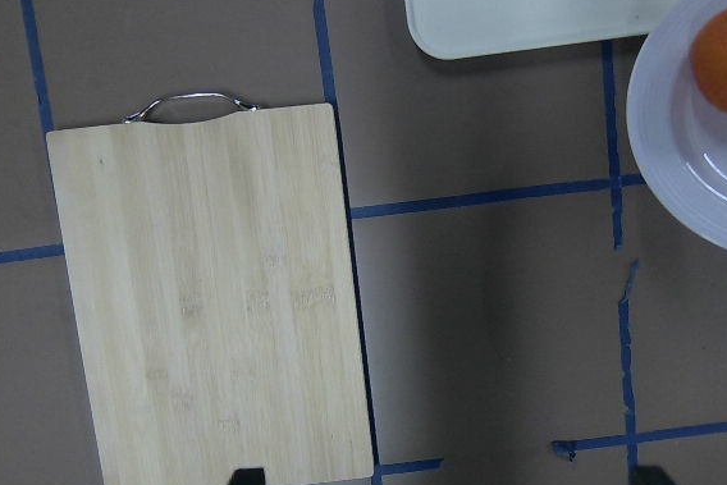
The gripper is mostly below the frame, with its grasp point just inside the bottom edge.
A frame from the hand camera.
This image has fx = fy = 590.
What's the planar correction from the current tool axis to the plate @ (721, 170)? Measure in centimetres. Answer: right by 21.4 cm, then up by 9.7 cm
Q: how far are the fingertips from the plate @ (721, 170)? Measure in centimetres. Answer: 35.9 cm
